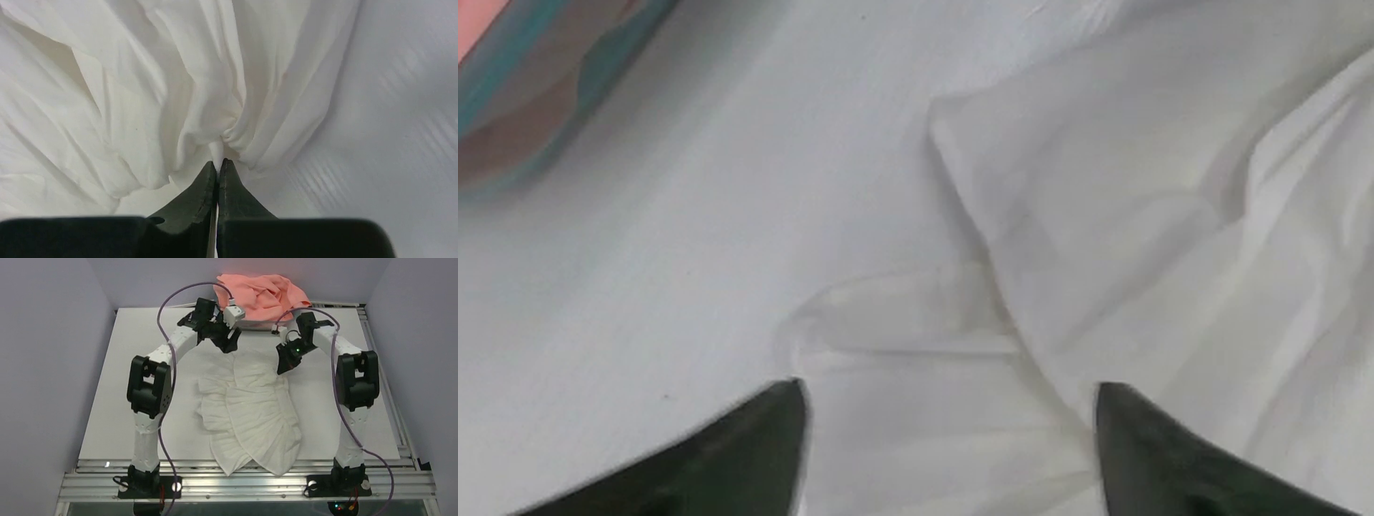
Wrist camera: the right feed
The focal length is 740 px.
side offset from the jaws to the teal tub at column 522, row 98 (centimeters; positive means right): -12
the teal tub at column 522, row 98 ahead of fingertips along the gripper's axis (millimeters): 89
